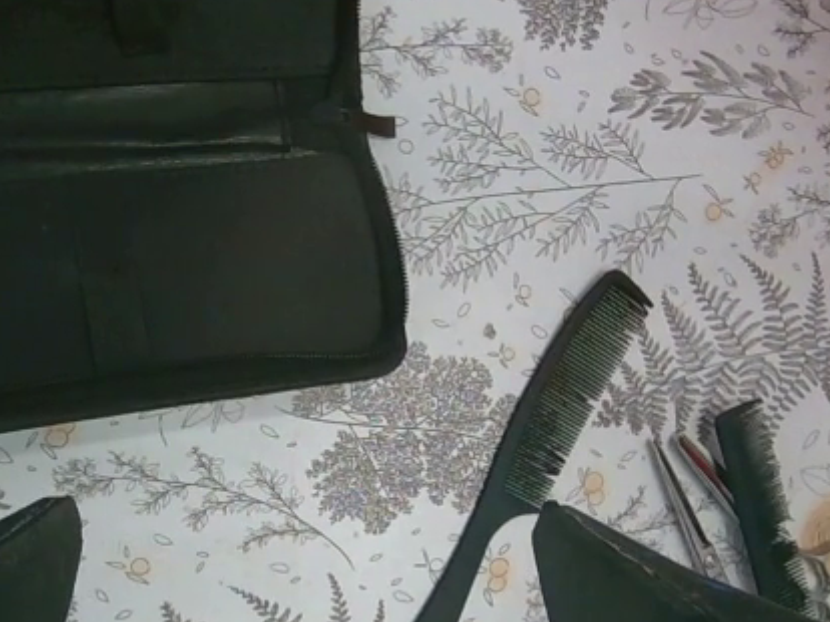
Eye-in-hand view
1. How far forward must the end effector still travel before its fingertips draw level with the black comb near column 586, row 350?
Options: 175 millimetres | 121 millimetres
175 millimetres
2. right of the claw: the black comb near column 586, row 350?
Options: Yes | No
Yes
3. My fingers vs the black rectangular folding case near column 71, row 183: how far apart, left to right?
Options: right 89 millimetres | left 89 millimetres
left 89 millimetres
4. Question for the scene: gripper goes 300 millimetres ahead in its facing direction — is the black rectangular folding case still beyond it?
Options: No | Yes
No
